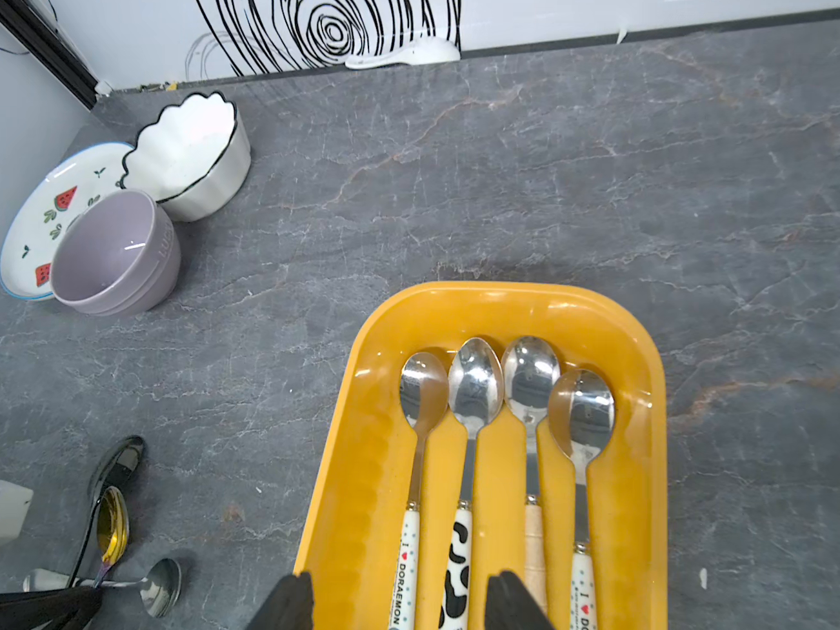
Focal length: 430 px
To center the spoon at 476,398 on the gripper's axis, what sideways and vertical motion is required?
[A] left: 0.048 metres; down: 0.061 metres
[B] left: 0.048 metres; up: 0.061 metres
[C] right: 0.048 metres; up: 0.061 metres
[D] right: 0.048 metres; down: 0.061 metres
D
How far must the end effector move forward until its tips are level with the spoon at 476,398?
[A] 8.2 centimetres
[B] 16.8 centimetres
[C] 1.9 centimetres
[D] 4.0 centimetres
B
